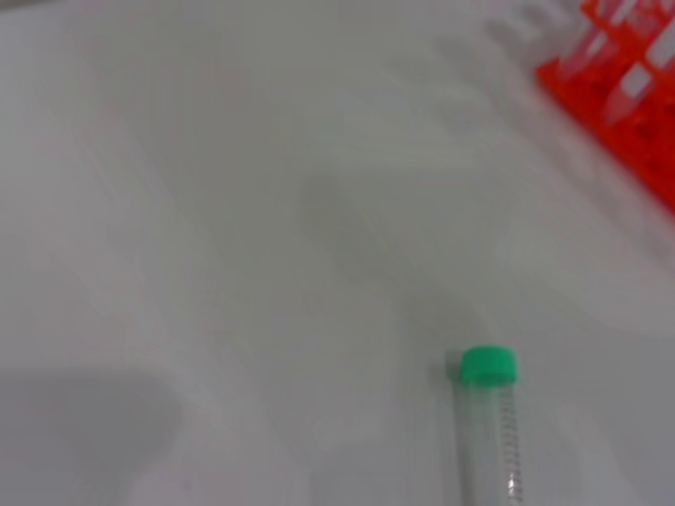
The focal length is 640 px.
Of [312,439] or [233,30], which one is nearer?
[312,439]

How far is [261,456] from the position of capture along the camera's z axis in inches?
9.08

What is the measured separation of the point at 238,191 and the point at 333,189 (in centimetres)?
4.5

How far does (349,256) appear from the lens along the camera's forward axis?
0.932 ft

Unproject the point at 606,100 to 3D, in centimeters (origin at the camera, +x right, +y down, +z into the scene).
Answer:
(15.0, -8.4, 35.1)

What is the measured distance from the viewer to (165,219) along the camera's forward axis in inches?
10.61

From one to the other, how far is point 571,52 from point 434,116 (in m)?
0.086

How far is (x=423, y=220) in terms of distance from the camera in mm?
305

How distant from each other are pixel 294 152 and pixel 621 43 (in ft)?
0.570

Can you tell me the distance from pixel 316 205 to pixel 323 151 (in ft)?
0.108

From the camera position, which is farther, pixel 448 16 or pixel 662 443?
pixel 448 16

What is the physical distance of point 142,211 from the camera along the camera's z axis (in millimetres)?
269

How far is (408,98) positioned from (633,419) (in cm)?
19.1

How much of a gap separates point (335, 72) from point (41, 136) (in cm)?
15.0

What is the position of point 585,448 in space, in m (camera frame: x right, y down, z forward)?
(0.105, 0.079, 0.266)

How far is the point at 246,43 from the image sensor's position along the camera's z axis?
1.116 feet

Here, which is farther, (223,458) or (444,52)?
(444,52)

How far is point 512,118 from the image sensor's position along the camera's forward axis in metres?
0.359

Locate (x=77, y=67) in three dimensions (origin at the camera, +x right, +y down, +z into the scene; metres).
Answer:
(-0.119, -0.088, 0.304)

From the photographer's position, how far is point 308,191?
0.973 feet

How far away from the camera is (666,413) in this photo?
0.285 metres
